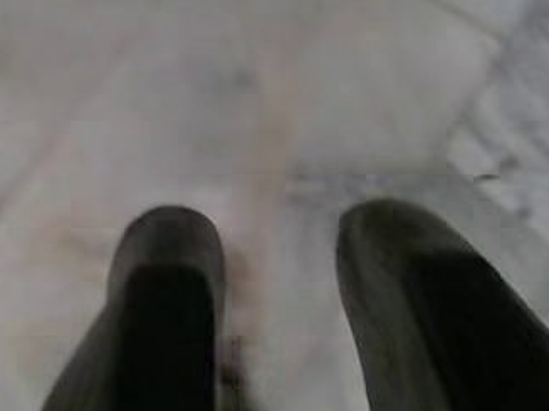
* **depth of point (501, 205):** 27.2 inches
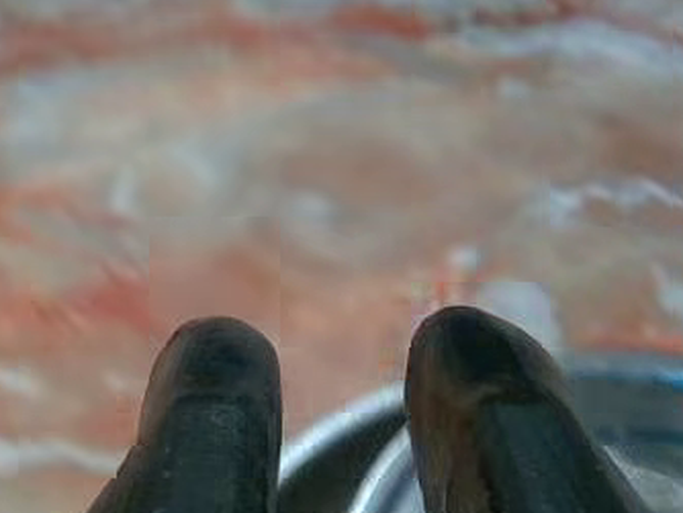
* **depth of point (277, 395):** 3.5 inches
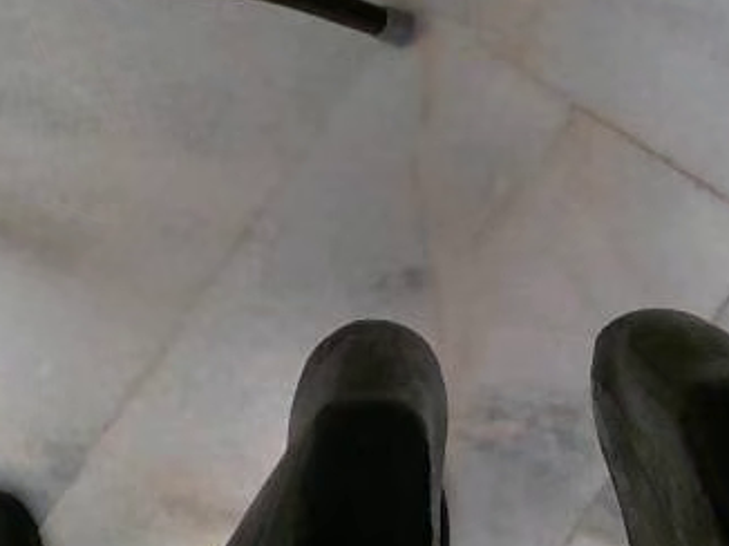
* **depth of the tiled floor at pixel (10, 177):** 26.4 inches
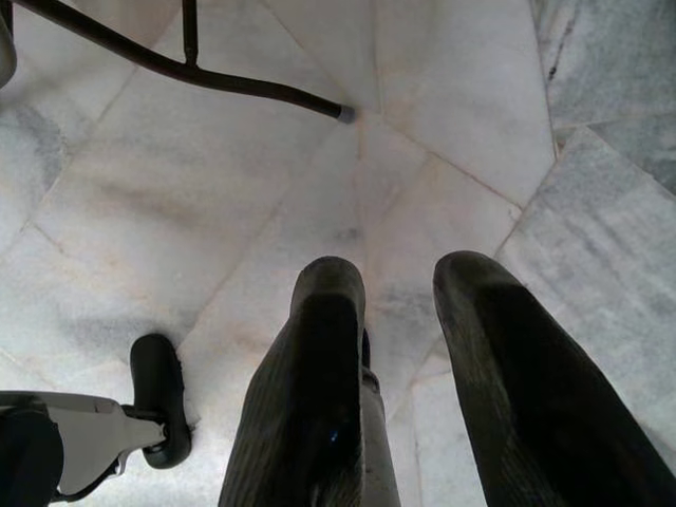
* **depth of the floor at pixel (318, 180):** 25.7 inches
